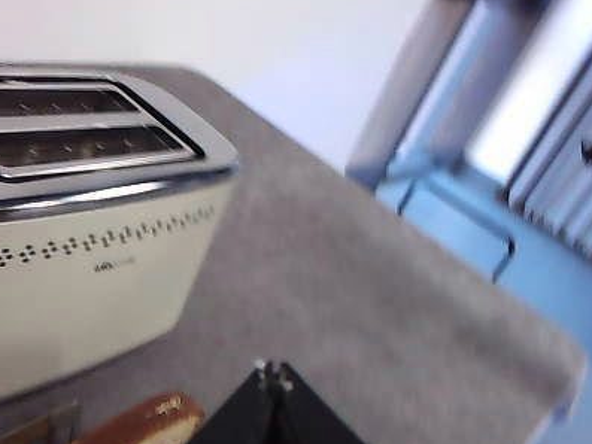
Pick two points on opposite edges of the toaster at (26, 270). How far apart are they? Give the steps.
Actual size ≈ 22.5 cm
Edge pixels: (26, 67), (26, 389)
Size in pixels = 389 − 67 = 322 px
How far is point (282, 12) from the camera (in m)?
1.280
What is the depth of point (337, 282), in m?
0.768
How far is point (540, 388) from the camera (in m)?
0.746
